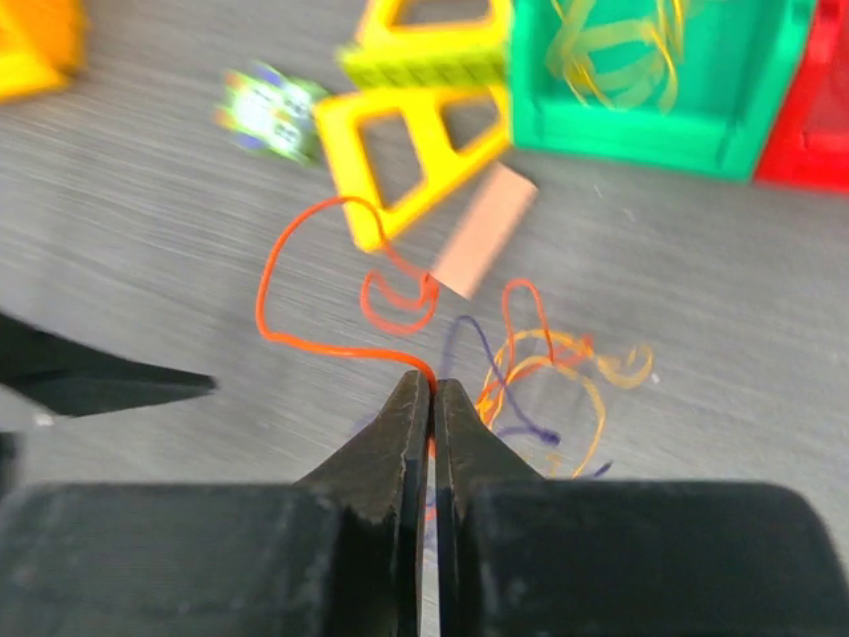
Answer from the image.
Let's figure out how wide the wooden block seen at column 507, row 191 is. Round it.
roughly 1 inch
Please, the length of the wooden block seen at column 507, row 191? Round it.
I'd put the wooden block seen at column 507, row 191 at 3 inches.
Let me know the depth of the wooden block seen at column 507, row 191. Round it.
13 inches.
